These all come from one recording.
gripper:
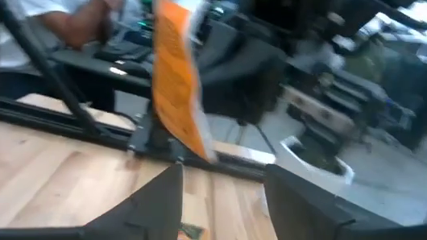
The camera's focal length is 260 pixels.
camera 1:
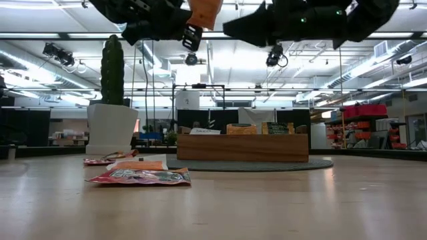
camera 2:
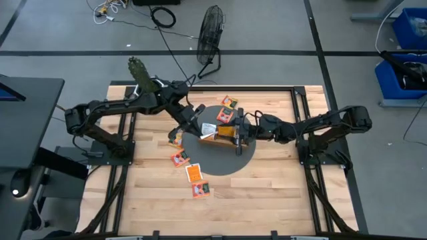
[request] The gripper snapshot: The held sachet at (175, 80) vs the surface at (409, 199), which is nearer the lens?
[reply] the held sachet at (175, 80)
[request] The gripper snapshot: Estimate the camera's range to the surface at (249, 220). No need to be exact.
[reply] approx. 19 inches
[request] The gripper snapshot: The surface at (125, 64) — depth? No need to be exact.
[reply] approx. 36 inches
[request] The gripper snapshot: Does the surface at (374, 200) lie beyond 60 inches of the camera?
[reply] yes
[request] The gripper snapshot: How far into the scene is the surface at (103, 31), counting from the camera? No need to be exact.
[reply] approx. 41 inches
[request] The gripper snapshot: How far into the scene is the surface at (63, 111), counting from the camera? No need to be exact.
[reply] approx. 24 inches
